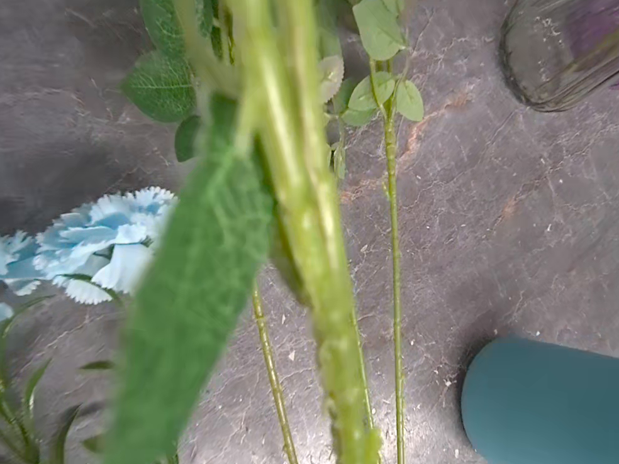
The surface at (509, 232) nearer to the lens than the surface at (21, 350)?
no
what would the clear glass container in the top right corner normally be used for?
It's normally used to hold something, such as liquid or flowers.
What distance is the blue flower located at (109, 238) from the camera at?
That's 0.206 m.
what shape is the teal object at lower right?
It looks roughly cylindrical, with rounded corners at the visible end.
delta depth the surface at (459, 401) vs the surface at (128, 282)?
My estimate is 0.118 m.
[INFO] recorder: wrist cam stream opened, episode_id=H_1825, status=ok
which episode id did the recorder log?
The recorder logged episode id H_1825.
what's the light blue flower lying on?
It's lying on a grey, marble-patterned surface.
